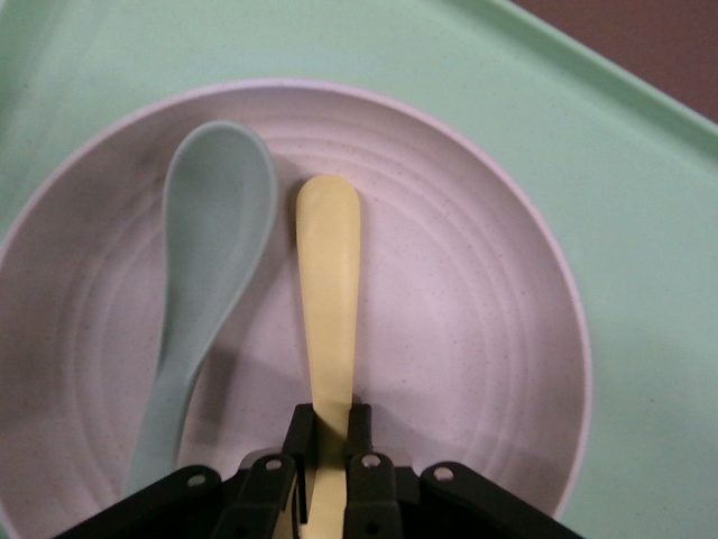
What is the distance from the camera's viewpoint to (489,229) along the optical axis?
15.7 cm

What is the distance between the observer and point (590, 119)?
16.3 cm

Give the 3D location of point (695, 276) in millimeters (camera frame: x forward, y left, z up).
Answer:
(168, -130, -2)

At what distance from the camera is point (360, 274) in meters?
0.159

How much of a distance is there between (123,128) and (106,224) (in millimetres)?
33

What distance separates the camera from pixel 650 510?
0.566 ft

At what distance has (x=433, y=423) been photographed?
165 mm

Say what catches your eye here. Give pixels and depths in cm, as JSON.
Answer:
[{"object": "grey-green spoon", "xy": [209, 257], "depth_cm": 14.3}, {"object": "fork", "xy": [329, 281], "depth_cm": 14.4}]

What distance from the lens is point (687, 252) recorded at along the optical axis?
0.549ft

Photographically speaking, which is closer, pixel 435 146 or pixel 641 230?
pixel 435 146

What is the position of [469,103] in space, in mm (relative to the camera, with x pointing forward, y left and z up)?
(161, -40, 62)

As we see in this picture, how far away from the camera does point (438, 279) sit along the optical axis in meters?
0.161

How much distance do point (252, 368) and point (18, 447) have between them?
0.077 metres

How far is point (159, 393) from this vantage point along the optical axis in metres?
0.145

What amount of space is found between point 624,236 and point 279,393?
144mm

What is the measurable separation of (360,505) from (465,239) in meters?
0.100

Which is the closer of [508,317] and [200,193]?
[200,193]
